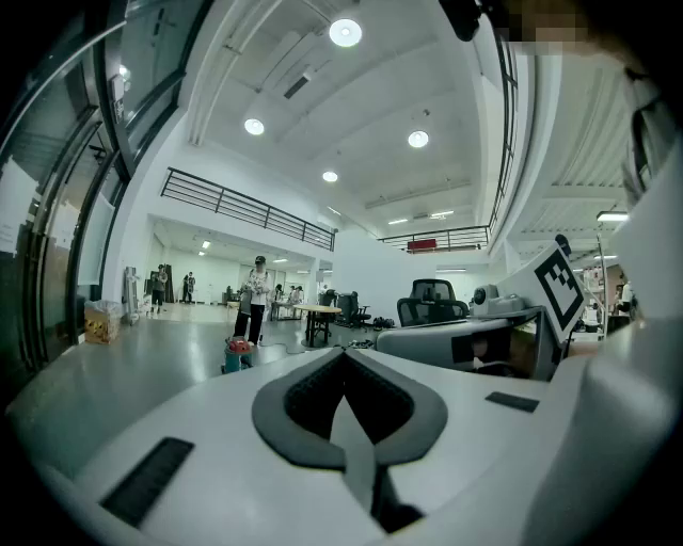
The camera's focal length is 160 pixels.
Q1. I'm trying to tell which is farther from the camera, the surface at [456, 261] or the vacuum cleaner at [237, 353].
A1. The surface at [456, 261].

Q2. i need the depth for the surface at [478, 209]
A2. I'd say 634 centimeters.

Q3. More than 800 centimeters between the camera and the surface at [270, 193]? Return a boolean.
A3. false

